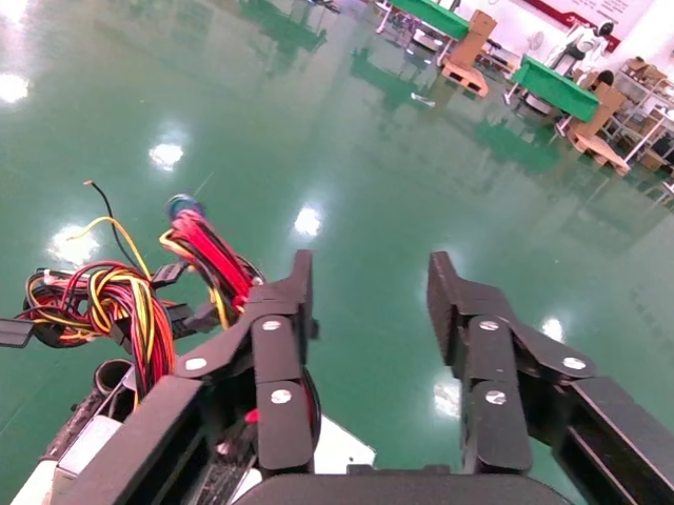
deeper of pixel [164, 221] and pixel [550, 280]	Pixel [550, 280].
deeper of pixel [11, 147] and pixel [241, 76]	Pixel [241, 76].
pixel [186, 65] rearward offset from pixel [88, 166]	0.96m.
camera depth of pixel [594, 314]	2.65m.
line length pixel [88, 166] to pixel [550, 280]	2.48m.
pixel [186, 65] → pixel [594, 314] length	2.79m.
